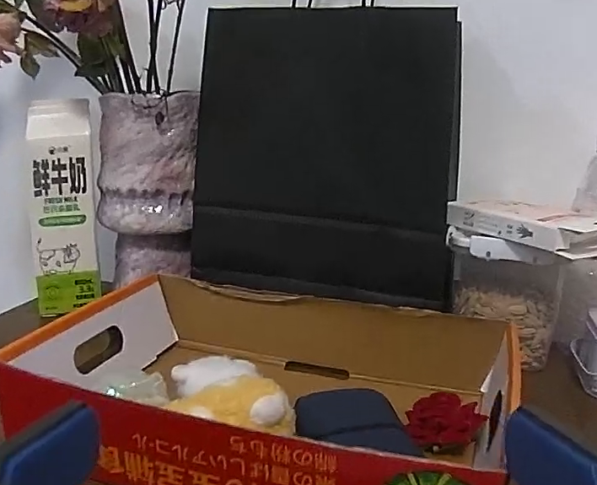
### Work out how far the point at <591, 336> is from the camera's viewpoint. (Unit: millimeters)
Approx. 520 mm

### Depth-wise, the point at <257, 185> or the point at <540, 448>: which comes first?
The point at <540, 448>

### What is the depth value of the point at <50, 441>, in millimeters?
Approx. 108 mm

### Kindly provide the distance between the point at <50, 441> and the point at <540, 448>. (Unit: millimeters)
Approx. 96 mm

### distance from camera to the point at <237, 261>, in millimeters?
Approx. 634 mm

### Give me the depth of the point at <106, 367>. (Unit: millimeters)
Approx. 497 mm

